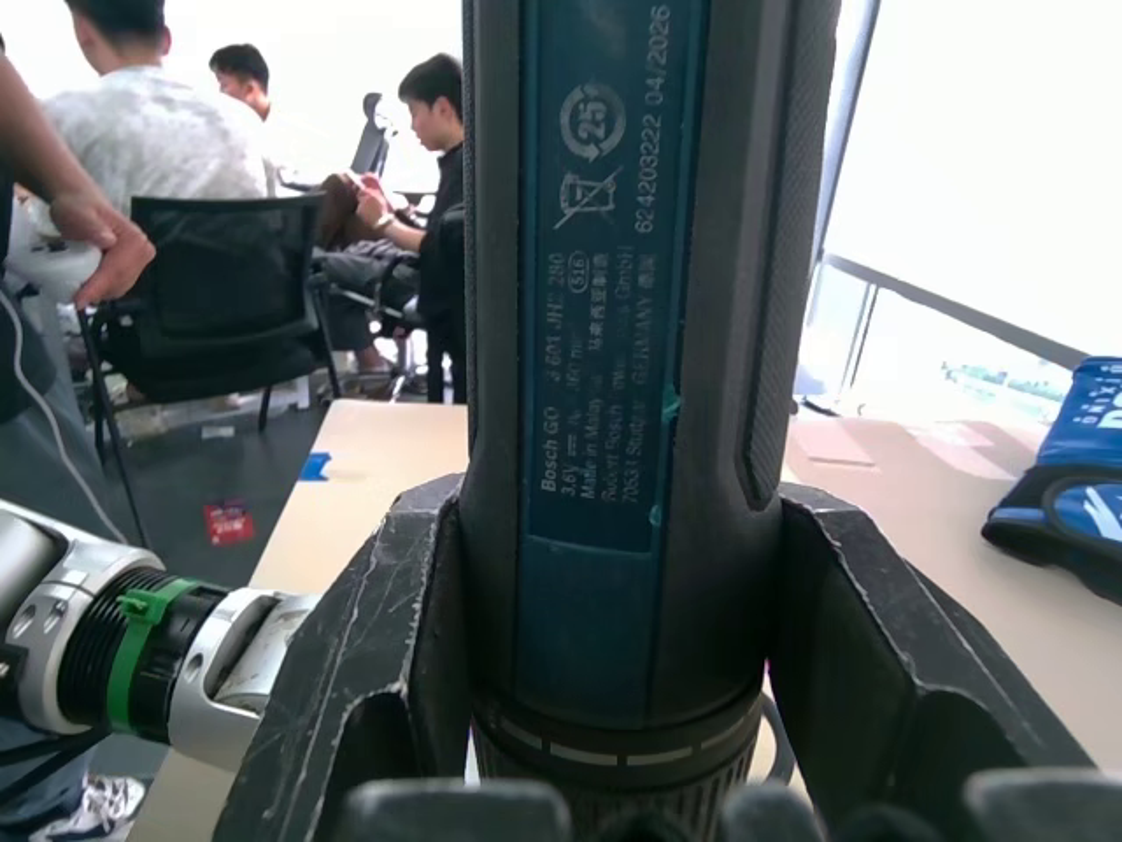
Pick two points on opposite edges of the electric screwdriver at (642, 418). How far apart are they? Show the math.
True span: about 3.1 cm
Edges: (473, 417), (786, 419)
Span in the image = sqrt((786 - 473)^2 + (419 - 417)^2) = 313 px
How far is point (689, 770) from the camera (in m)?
0.077
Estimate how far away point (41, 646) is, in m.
0.223
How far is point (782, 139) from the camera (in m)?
0.060
